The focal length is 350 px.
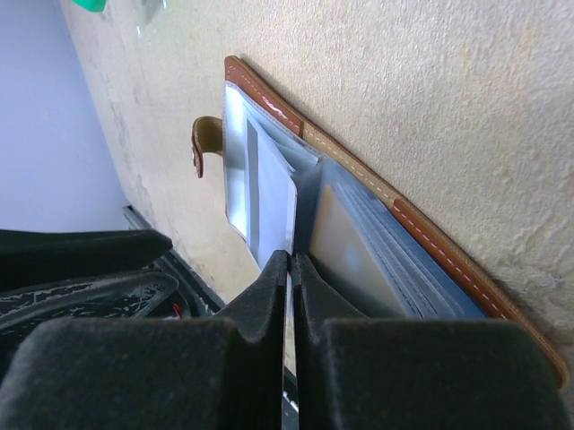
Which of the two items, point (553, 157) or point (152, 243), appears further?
point (152, 243)

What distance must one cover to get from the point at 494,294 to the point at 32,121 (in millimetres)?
717

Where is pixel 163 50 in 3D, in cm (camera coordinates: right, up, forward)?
(-8.5, 11.1, 22.9)

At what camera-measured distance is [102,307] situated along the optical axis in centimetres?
12.9

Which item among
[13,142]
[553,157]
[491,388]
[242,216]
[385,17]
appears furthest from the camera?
[13,142]

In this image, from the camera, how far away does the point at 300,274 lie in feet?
0.37

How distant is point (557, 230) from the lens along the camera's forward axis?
0.237ft

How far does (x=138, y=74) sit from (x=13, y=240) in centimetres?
21.8

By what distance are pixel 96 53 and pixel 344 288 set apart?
1.530ft

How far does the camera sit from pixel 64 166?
62.3 centimetres

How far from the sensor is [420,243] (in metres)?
0.10

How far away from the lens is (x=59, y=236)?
13.5cm

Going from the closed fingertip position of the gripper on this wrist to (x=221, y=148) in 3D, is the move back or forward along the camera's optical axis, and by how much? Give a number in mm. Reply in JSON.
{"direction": "forward", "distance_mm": 33}

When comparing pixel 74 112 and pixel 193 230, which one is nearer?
pixel 193 230

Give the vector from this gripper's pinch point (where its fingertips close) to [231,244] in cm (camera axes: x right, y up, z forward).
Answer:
(-4.1, -0.1, 9.5)

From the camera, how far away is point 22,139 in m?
0.58

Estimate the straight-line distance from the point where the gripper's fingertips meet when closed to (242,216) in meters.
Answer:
0.04

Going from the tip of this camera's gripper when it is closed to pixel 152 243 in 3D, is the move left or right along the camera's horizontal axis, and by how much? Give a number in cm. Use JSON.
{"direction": "left", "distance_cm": 5.8}

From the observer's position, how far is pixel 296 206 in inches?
4.92

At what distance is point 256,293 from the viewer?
3.77 inches

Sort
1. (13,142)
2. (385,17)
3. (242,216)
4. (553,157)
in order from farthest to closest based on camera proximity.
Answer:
(13,142), (242,216), (385,17), (553,157)

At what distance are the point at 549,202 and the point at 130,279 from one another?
13.1 centimetres

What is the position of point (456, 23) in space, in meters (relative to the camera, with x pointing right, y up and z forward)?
(0.035, 0.042, 0.075)

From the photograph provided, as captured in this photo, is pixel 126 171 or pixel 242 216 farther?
pixel 126 171

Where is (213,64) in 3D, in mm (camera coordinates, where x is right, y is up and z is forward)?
(-40, 79, 177)

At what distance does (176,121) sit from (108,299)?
0.16m

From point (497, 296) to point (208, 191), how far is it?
0.660 ft
